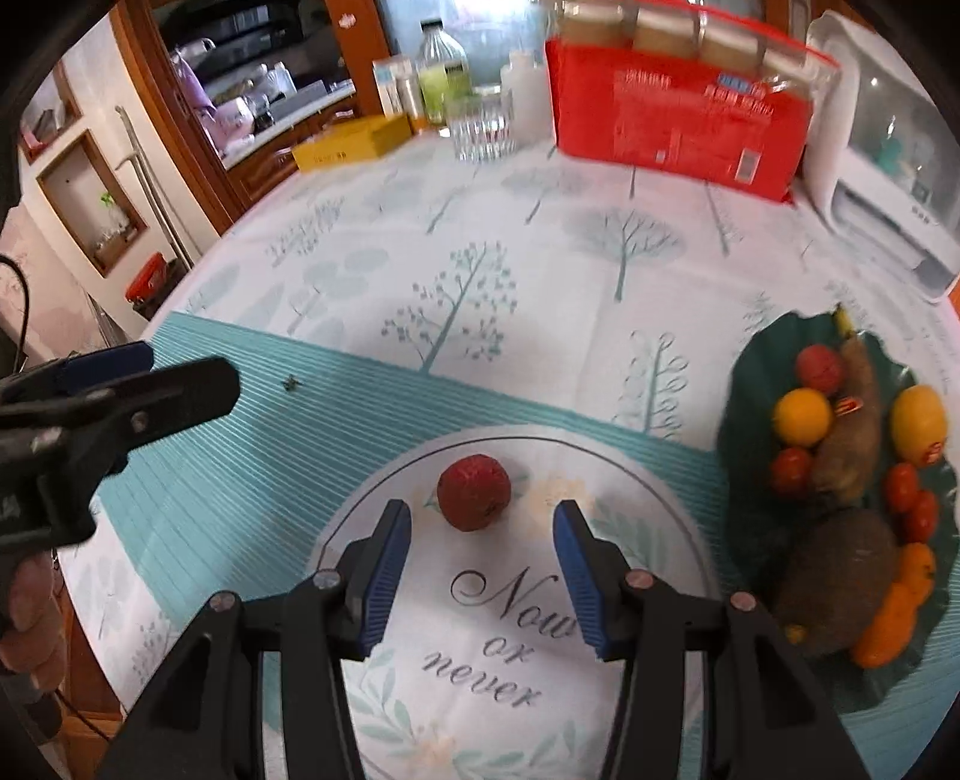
If the robot turns its camera a little to the left, does the dark green leaf-shaped dish at x=750, y=372 move toward the middle of the view?
no
Suppose a robot drags the white plate at x=660, y=510 a little to the right. Relative to the image, is that away from the centre or toward the centre?
away from the centre
